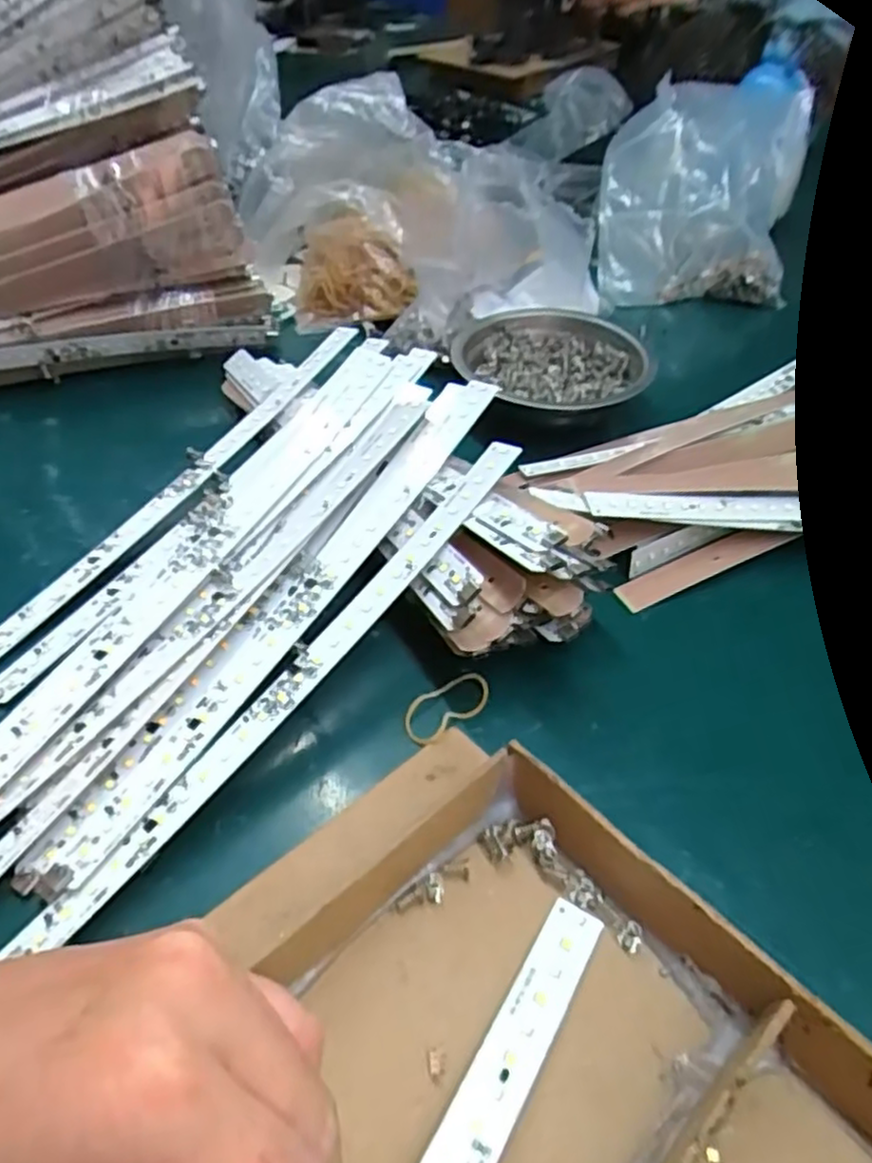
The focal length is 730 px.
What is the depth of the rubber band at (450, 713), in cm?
31.2
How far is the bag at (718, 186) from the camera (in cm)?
60.8
